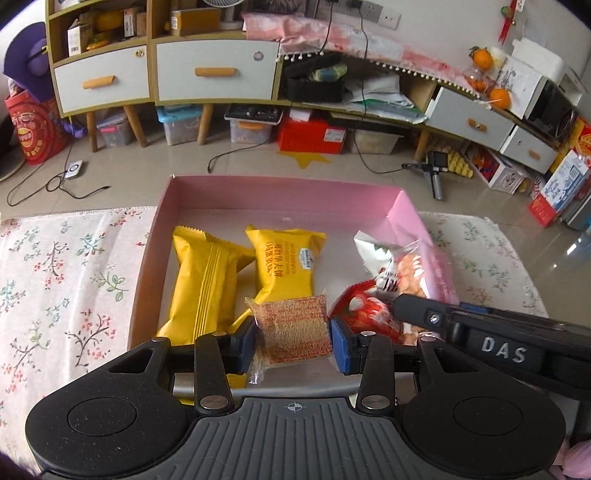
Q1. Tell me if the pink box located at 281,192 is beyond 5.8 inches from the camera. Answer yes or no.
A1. Yes.

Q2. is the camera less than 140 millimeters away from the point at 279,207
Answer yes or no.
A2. No.

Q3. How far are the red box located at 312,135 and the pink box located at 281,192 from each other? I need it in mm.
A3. Approximately 717 millimeters.

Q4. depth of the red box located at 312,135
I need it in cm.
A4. Approximately 89.6 centimeters.

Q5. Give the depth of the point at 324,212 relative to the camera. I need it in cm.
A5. Approximately 30.2 centimeters.

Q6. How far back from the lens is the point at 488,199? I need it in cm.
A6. Approximately 106.4 centimeters.

